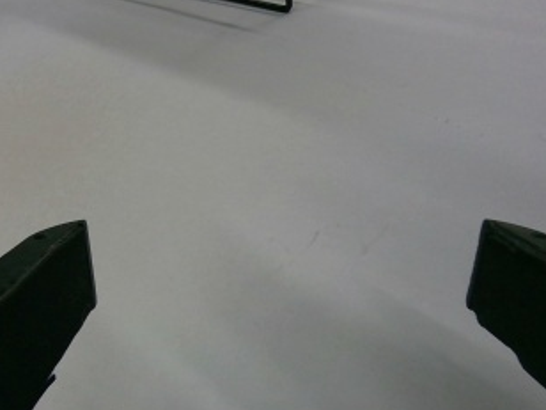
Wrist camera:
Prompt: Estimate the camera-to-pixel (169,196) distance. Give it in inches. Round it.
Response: 7 in

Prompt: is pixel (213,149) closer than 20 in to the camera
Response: Yes

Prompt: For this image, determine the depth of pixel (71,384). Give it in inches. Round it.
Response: 5 in

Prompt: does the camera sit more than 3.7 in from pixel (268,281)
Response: Yes

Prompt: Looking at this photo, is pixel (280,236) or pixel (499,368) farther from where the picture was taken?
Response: Pixel (280,236)

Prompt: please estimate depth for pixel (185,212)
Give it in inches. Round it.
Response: 6 in

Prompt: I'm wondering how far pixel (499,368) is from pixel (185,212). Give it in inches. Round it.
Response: 5 in

